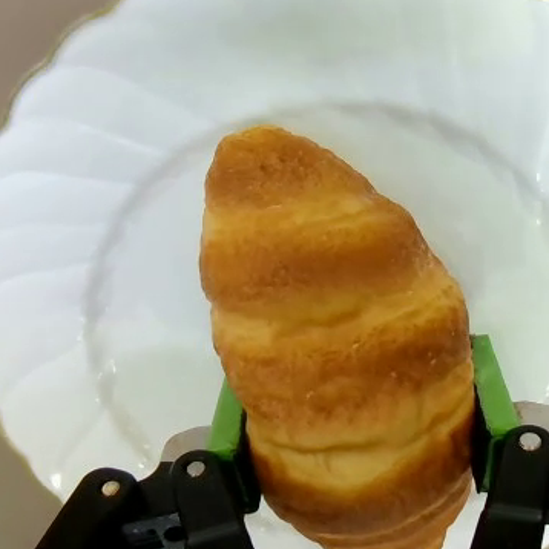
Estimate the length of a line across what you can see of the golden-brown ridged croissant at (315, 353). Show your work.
Physical size ≈ 5.6 cm
Edge pixels: (224, 372), (466, 322)
Size in pixels = sqrt((466 - 224)^2 + (372 - 322)^2) = 247 px
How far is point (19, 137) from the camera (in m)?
0.126
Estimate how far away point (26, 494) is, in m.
0.186
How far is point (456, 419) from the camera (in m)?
0.117
